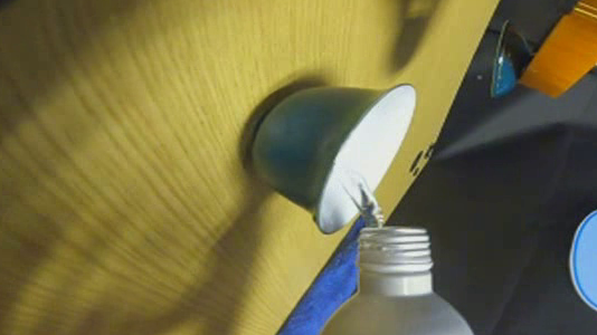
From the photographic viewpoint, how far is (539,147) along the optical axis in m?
0.607

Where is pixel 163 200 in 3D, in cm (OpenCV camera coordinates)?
(-4.5, 1.0, 11.2)

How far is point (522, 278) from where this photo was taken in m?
0.468

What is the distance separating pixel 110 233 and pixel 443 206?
2.107ft

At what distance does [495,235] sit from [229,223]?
1.810 feet

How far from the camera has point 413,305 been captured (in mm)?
102

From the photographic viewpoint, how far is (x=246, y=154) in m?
0.143

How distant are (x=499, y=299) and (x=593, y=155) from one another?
40.9 centimetres

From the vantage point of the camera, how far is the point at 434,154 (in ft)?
2.387

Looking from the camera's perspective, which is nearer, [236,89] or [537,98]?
[236,89]

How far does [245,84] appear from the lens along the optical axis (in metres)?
0.118

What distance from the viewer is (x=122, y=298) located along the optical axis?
0.357ft

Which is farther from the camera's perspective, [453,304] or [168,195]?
[453,304]

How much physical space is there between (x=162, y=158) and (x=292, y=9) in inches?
2.66

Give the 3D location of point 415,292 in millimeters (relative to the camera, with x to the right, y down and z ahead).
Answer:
(38, 47, 106)

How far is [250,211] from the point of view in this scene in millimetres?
170

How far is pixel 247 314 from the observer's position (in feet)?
0.746

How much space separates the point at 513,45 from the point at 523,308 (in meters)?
0.498

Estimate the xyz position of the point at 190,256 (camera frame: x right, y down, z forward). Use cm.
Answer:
(-4.6, 3.9, 14.0)

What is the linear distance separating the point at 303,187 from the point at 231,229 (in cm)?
5.7

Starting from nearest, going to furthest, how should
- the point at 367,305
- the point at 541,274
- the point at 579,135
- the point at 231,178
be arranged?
the point at 367,305 → the point at 231,178 → the point at 541,274 → the point at 579,135

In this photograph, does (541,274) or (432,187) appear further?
(432,187)

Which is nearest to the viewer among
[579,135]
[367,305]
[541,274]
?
[367,305]
